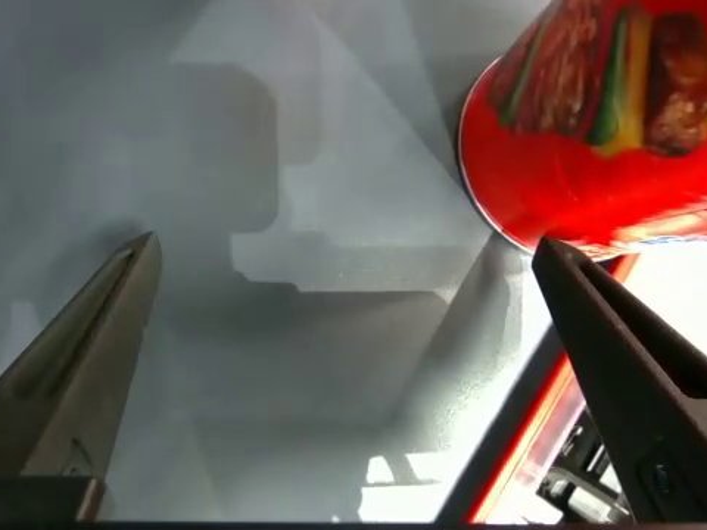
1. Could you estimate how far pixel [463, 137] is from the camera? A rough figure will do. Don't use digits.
fourteen centimetres
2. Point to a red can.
[623, 119]
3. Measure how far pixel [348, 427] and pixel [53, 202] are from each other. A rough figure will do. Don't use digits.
eleven centimetres
